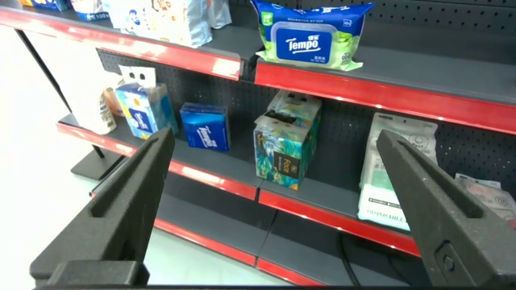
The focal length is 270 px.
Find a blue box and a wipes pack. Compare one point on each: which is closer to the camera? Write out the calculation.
Blue box: pixel (205, 127), depth ≈ 82.3 cm
Wipes pack: pixel (310, 36), depth ≈ 43.6 cm
Compare the depths: 43.6 < 82.3
Closer: wipes pack
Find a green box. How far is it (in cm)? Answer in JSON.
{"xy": [286, 141], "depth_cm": 64.7}
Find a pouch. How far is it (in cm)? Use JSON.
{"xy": [378, 187], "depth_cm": 68.6}
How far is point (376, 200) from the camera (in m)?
0.67
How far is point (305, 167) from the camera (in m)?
0.76
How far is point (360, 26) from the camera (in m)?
0.42
